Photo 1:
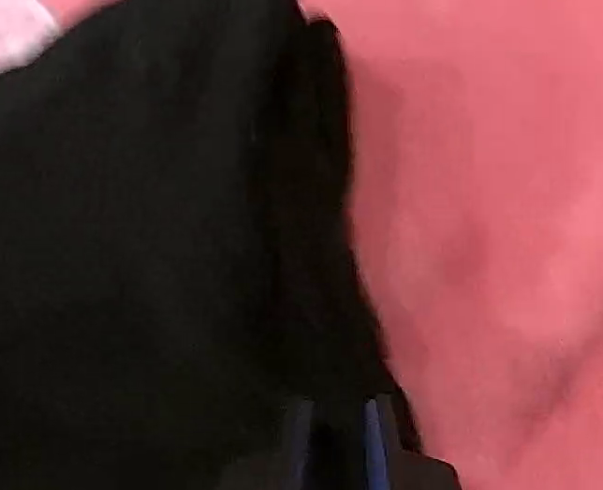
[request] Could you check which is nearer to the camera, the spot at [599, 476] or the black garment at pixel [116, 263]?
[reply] The spot at [599, 476].
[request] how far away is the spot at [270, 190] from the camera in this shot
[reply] About 177 mm.
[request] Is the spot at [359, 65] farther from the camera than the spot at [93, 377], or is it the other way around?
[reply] The spot at [359, 65].
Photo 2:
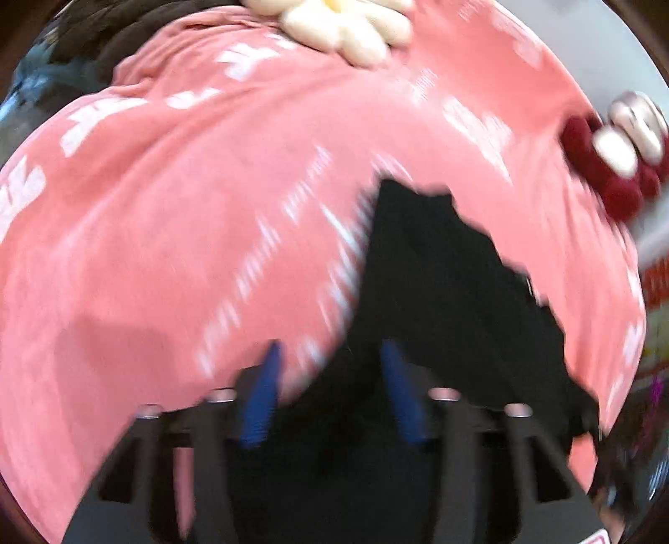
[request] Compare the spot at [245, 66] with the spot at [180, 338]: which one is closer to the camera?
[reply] The spot at [180, 338].
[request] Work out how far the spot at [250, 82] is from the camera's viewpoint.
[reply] About 303 mm.
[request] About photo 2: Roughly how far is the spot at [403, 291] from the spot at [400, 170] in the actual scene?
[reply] About 164 mm.
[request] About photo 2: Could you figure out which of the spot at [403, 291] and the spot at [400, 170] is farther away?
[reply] The spot at [400, 170].
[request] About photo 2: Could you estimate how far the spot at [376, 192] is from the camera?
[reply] About 234 mm.
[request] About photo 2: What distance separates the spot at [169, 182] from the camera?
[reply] About 172 mm.
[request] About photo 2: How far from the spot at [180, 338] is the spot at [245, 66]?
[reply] About 437 mm.
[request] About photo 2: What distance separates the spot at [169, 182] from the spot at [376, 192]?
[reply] About 188 mm.
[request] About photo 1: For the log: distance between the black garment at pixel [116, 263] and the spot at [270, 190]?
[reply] About 55 mm.
